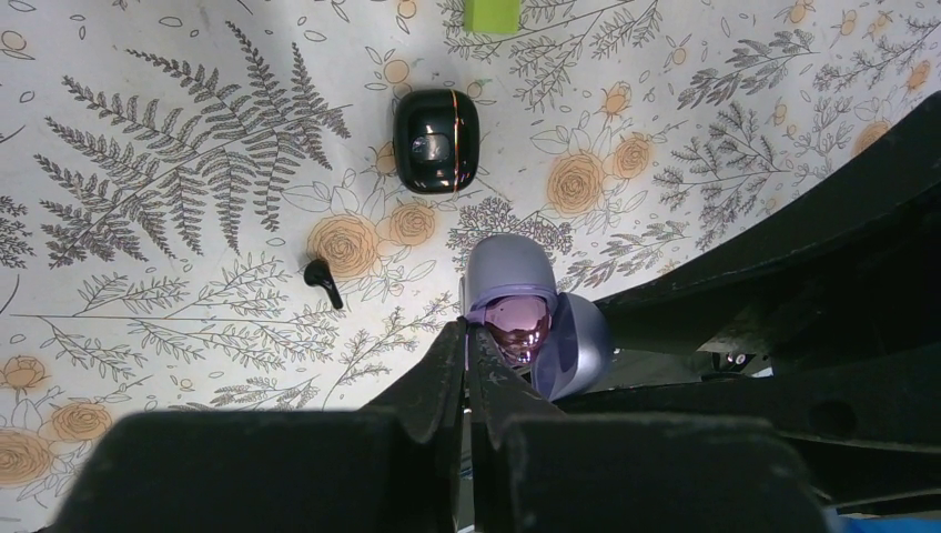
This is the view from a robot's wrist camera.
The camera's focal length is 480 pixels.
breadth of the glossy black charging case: 0.044 meters
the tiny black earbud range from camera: 0.258 meters
